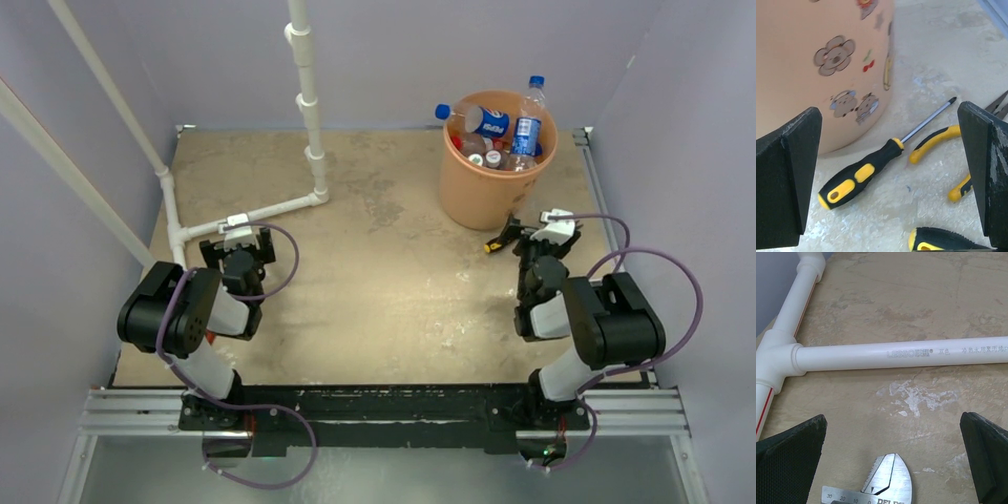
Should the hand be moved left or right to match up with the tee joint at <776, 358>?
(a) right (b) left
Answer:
b
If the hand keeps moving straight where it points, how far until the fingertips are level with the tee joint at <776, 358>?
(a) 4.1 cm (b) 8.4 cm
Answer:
b
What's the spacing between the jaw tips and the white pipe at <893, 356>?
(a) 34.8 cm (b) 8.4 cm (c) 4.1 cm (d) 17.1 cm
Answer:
b
